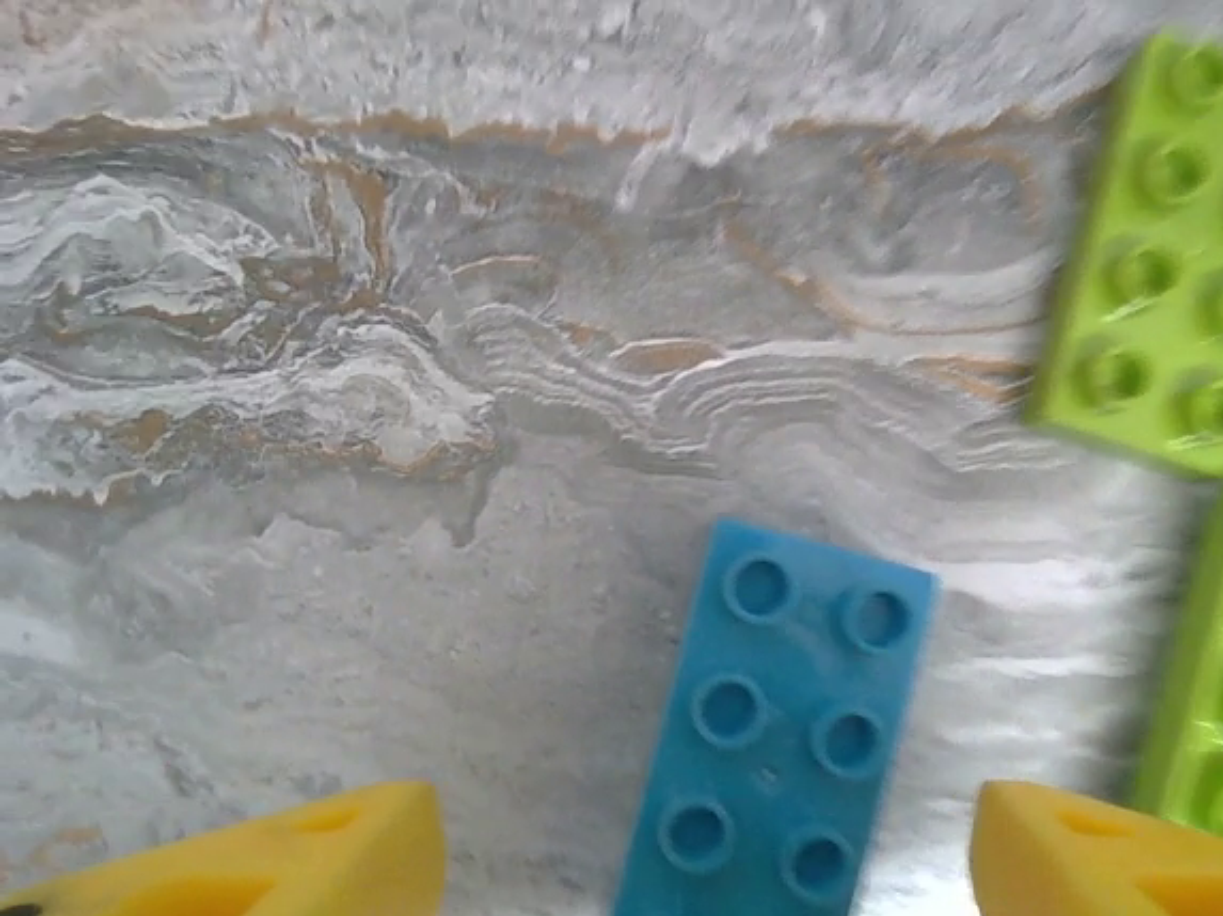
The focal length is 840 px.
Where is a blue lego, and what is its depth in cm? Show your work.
Position in the image: (765, 797)
Edge pixels: (655, 749), (878, 808)
Size in the image = √((878 − 655)² + (808 − 749)²) = 231 px
Physical size ≈ 3.0 cm
Distance from the camera = focal length × physical size ÷ size in the image = 840 × 3.0 ÷ 231 = 10.9 cm
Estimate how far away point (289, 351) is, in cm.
12.9
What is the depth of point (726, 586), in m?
0.104
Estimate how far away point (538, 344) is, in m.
0.131
